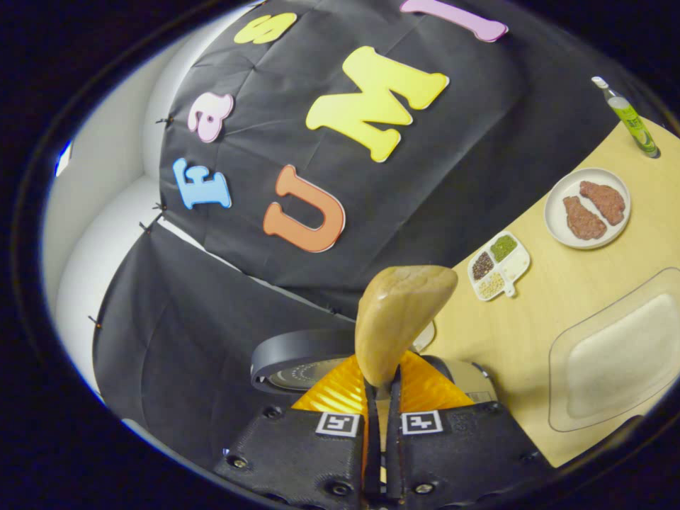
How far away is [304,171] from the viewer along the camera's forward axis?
0.667m

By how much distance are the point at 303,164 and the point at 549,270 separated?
0.727m

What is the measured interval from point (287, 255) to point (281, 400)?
0.958m

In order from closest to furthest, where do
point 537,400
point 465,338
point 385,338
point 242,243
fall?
1. point 385,338
2. point 537,400
3. point 465,338
4. point 242,243

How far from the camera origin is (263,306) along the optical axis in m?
0.937

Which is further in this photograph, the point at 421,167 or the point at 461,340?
the point at 421,167

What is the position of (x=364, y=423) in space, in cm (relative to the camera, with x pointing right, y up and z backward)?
(0.5, -6.8, -5.9)

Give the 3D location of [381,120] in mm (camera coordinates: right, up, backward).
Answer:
(97, 428, -522)

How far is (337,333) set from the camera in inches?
8.68

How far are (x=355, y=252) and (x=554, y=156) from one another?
2.486 ft

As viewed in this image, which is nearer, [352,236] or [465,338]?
[465,338]

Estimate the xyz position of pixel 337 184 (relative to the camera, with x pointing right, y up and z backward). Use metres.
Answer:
(-0.013, 0.245, -0.671)

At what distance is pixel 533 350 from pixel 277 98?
3.200 feet

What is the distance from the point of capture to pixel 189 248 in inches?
33.92

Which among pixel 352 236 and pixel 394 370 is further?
pixel 352 236

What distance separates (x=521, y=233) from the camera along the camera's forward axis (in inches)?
16.67

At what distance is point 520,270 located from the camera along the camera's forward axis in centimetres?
37.1

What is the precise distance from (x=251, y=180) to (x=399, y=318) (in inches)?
30.72

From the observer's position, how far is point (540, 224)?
36.8cm

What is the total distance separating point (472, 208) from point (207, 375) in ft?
5.131

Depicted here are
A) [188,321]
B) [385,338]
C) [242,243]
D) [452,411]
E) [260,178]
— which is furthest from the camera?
[188,321]

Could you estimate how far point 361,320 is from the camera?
90 mm

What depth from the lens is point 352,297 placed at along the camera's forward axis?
0.882 meters
